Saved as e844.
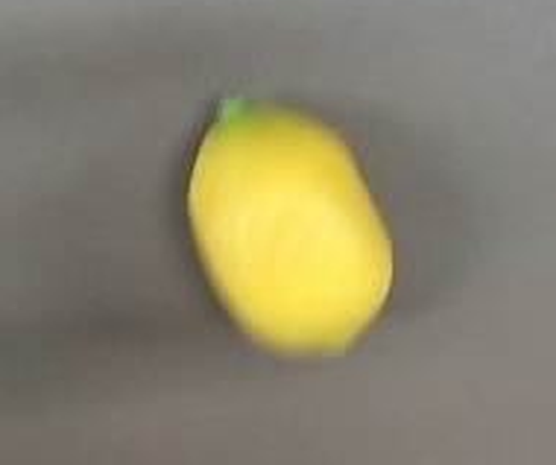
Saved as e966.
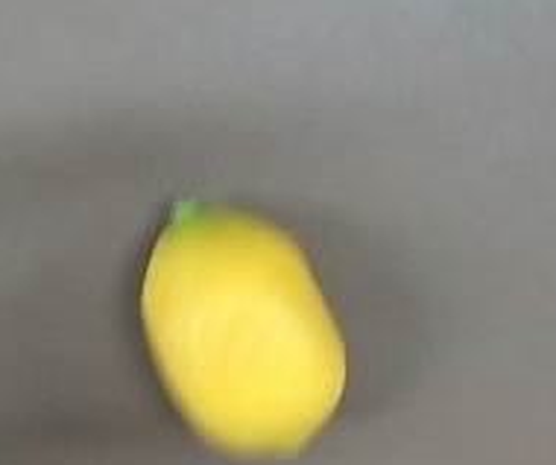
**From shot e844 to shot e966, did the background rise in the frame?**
No

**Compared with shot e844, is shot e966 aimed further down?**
No

